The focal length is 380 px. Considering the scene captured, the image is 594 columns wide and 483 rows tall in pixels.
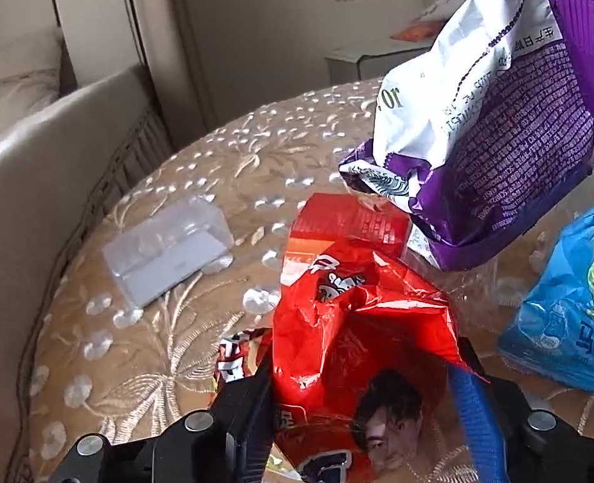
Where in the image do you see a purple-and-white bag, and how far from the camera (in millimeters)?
[496,107], 101 millimeters

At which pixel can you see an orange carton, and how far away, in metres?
(347, 226), 0.175 metres

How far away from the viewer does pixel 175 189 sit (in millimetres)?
381

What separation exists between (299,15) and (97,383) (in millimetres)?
1704

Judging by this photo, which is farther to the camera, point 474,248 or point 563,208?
point 563,208

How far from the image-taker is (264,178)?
1.125 feet

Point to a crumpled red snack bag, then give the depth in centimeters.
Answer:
[359, 338], 9.8 centimeters

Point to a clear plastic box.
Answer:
(166,257)

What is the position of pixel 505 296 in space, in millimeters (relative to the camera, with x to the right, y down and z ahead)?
(103, 27, 170)

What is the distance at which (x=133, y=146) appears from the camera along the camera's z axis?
0.739 metres

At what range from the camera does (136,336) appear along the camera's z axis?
0.213 m

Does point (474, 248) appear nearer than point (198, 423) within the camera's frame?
No

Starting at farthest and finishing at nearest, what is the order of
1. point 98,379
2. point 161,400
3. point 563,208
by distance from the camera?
point 563,208
point 98,379
point 161,400

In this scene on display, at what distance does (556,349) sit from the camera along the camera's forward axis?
0.118 metres

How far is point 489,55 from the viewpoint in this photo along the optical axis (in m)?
0.089

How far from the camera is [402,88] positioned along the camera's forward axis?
11.0cm

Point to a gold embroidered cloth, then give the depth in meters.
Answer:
(166, 338), 0.207 meters

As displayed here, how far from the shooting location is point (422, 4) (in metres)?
1.541

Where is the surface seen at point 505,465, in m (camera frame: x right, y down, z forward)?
(0.039, 0.045, 0.058)

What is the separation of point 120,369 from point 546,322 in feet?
0.703

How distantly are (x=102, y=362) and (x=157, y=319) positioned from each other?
0.148ft

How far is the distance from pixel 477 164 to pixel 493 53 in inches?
1.39
